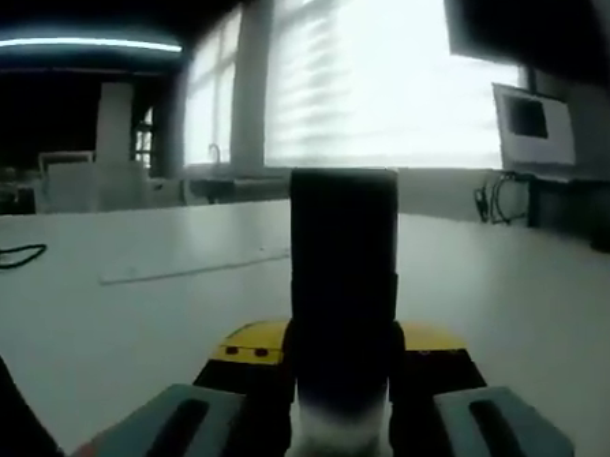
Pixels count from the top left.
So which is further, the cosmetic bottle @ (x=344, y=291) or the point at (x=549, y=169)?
The point at (x=549, y=169).
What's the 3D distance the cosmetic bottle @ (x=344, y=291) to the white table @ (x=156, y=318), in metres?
About 0.238 m.
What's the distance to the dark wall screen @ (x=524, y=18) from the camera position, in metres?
About 0.478 m.
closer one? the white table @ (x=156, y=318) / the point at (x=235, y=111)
The white table @ (x=156, y=318).
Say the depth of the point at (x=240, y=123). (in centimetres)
About 240.8 cm.
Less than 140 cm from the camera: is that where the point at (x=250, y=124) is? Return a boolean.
False
